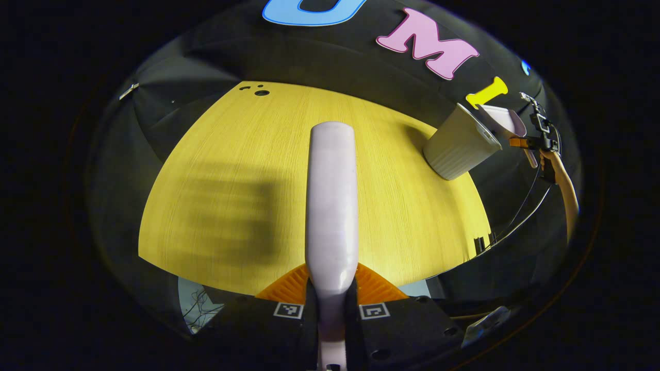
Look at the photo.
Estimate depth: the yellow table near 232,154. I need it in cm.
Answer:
30.2
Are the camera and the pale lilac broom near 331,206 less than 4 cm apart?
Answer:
no
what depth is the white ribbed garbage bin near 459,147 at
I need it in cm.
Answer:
34.4
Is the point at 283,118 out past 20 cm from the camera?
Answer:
yes
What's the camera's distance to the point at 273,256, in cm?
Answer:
23.2
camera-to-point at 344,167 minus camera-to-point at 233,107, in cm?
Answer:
-25.5
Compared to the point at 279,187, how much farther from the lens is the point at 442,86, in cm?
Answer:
9.6
